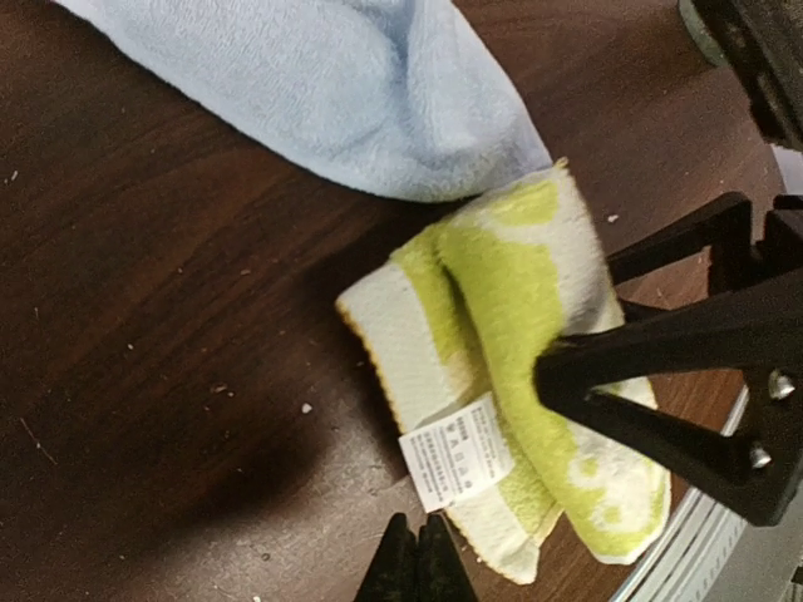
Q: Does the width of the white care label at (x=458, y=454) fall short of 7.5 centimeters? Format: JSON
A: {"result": true}
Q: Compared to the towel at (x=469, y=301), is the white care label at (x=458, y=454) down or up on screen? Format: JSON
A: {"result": "down"}
